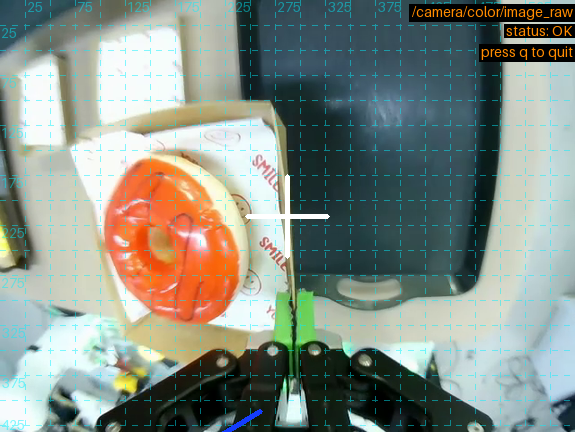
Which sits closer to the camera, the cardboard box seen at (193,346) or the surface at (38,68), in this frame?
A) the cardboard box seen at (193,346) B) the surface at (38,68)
A
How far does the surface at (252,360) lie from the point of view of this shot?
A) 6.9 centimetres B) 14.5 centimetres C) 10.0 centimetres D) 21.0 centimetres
C
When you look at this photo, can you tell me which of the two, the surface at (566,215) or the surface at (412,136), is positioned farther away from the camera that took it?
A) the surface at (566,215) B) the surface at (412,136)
A
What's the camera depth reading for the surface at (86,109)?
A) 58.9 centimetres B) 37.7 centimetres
B
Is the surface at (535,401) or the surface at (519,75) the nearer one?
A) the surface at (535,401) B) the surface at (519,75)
B
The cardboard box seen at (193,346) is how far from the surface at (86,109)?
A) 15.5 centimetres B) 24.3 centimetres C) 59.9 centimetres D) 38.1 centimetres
D
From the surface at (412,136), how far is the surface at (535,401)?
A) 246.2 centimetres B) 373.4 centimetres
A
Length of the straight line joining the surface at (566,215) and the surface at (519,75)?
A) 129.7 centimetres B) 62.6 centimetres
A
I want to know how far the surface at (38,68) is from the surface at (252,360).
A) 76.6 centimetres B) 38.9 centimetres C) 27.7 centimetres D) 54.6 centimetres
D
